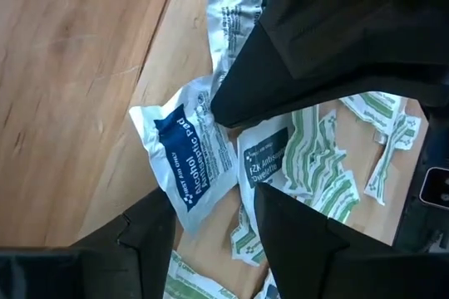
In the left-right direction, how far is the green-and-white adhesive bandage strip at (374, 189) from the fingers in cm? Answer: right: 14.8
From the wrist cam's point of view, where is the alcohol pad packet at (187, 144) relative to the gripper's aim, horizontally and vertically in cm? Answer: left: 1.2 / up: 2.3
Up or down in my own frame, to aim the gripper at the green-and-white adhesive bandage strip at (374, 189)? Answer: down
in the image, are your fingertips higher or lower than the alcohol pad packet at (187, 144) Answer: lower
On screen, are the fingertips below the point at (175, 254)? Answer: no
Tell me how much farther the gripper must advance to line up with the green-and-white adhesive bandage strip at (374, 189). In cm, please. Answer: 11.1
